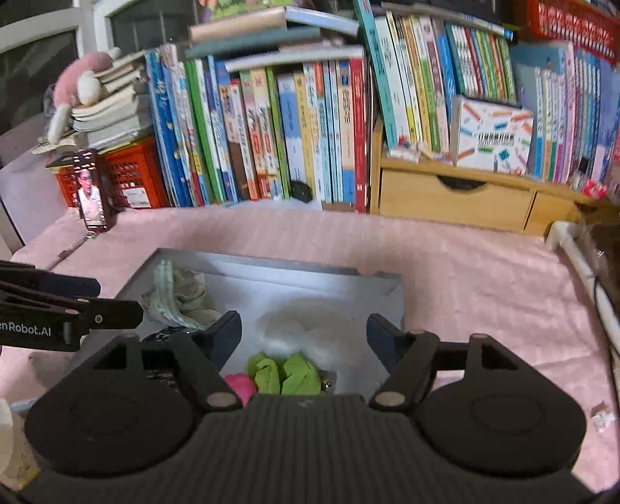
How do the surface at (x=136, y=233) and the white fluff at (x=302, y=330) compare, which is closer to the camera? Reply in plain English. Looking at the surface at (x=136, y=233) and the white fluff at (x=302, y=330), the camera sits closer to the white fluff at (x=302, y=330).
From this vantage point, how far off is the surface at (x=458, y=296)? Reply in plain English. The z-distance from the camera to the surface at (x=458, y=296) is 11.2 inches.
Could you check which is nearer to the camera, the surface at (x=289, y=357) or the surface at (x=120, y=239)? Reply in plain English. From the camera's viewpoint, the closer of the surface at (x=289, y=357) and the surface at (x=120, y=239) is the surface at (x=289, y=357).
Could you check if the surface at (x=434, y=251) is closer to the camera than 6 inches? no
